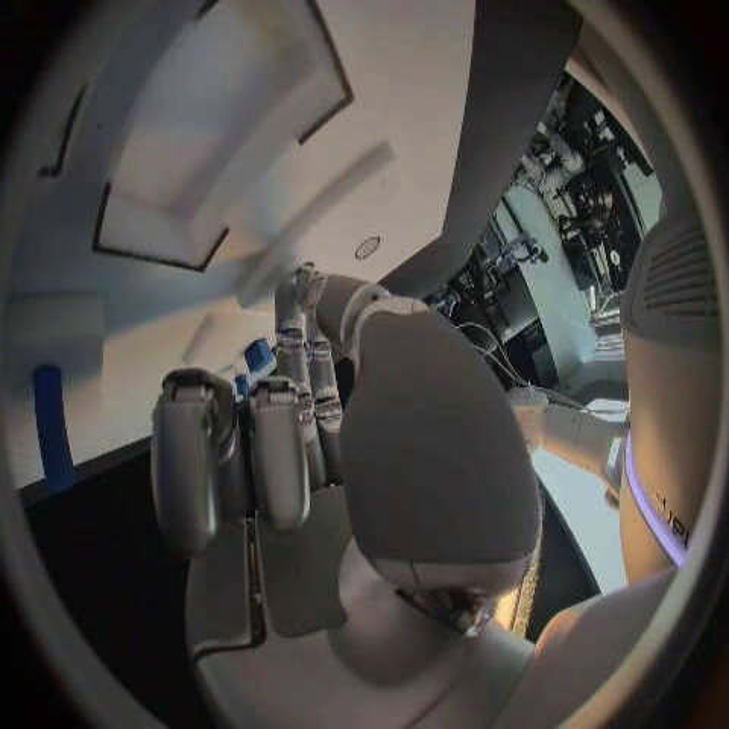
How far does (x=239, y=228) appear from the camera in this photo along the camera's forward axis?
0.072 metres

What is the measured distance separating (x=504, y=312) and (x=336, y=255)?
1.553m

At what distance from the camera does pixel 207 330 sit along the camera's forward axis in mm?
115

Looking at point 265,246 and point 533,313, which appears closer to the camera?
point 265,246

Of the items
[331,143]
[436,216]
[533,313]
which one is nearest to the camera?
[331,143]

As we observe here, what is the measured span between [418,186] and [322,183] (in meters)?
0.076

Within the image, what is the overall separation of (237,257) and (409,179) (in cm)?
10.7

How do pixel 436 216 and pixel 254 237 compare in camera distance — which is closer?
pixel 254 237

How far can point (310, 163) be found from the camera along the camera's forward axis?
0.217ft

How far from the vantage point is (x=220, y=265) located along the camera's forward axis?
8.3 centimetres

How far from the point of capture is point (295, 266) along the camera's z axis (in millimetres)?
117

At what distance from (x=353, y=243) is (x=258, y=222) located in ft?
0.233

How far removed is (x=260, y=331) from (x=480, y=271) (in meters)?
0.611

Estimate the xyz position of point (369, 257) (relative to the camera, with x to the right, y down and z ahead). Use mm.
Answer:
(9, -73, 167)

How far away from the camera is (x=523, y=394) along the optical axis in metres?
0.383

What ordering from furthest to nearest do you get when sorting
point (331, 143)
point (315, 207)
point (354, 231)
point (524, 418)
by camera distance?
1. point (524, 418)
2. point (354, 231)
3. point (315, 207)
4. point (331, 143)

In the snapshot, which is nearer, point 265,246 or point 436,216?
point 265,246

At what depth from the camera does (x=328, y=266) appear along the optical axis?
0.459 ft

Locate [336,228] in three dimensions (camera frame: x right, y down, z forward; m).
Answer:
(-0.013, -0.063, 0.108)

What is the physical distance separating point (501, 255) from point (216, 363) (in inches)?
61.70

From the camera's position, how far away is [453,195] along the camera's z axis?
15.1 cm

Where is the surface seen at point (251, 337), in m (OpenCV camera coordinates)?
(-0.092, -0.017, 0.161)

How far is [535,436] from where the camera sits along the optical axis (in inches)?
13.66
